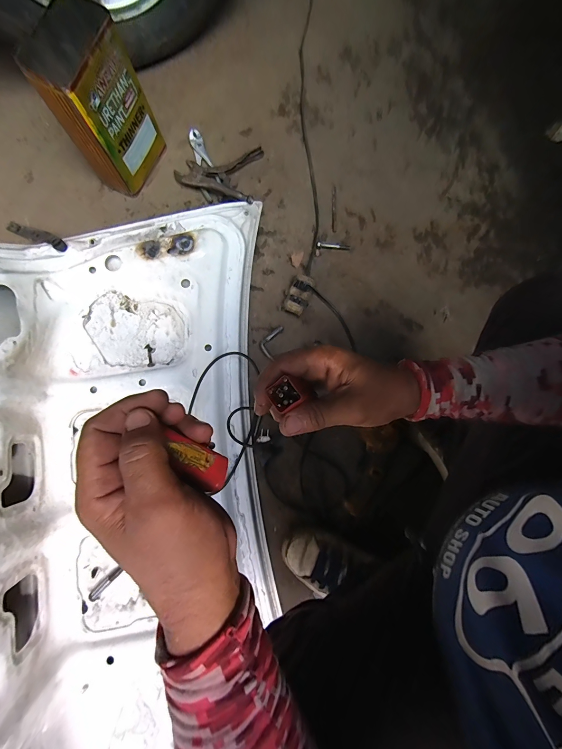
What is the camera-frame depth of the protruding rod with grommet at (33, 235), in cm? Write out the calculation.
Edges: (6, 227), (67, 247)
True size parallel to the image plane ~ 14.4 cm
Size in pixels = sqrt((67 - 6)**2 + (247 - 227)**2) = 64 px
Focal length ~ 300 px
Distance = focal length * true size / size in pixels = 300 * 14.4 / 64 = 67.5 cm
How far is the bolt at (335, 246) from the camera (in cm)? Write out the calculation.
Edges: (316, 245), (350, 247)
True size parallel to the image plane ~ 7.7 cm
Size in pixels = sqrt((350 - 316)**2 + (247 - 245)**2) = 34 px
Distance = focal length * true size / size in pixels = 300 * 7.7 / 34 = 67.9 cm
